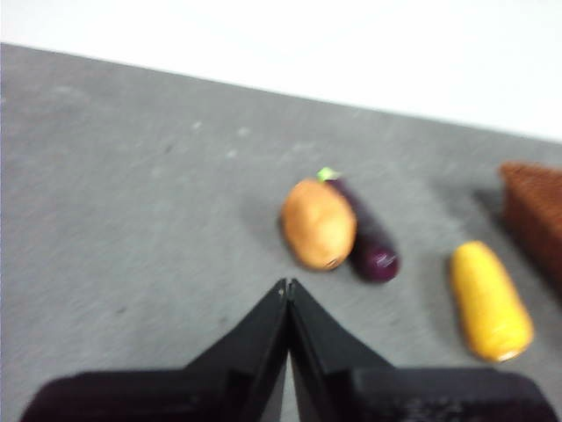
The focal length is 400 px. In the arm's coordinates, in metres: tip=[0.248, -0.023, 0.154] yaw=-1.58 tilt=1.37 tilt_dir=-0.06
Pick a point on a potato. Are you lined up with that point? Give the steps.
Potato: pixel (318, 224)
Going straight down, the gripper lands: below the image
Offset right in the image ≈ 0.049 m
Offset up in the image ≈ 0.189 m
Image right, in the arm's axes = (cos(yaw), sin(yaw)) = (cos(-1.58), sin(-1.58)) = (-0.009, -1.000)
Image up, in the arm's axes = (-sin(yaw), cos(yaw)) = (1.000, -0.009)
Move = offset right × image right + offset up × image up = 0.049 × (-0.009, -1.000) + 0.189 × (1.000, -0.009) = (0.189, -0.051) m
Target = tip + move = (0.248, -0.023) + (0.189, -0.051) = (0.437, -0.074) m
Length of the move = √(0.189² + (-0.051)²) = 0.196 m
Lined up (within 0.02 m)? 0.196 ≥ 0.02, so no
